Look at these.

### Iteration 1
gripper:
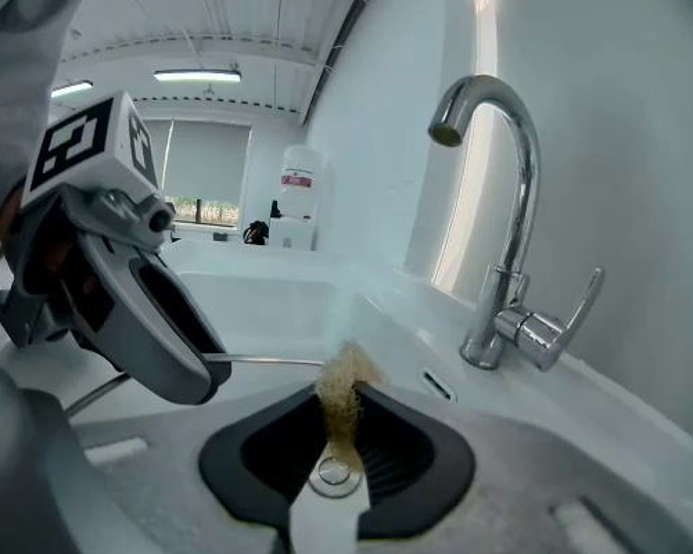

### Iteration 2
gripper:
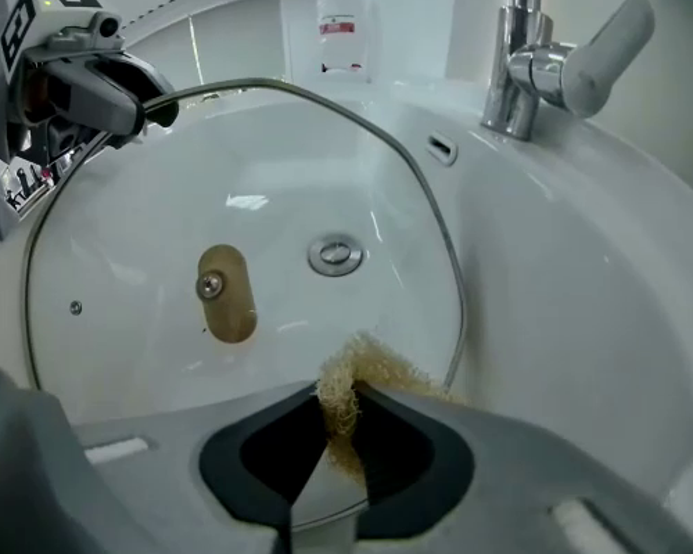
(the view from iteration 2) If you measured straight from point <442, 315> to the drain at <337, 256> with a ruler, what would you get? 0.132 m
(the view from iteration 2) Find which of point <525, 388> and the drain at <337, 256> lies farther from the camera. the drain at <337, 256>
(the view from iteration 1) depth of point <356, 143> 0.834 m
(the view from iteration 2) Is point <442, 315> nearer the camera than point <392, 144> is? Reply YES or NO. YES
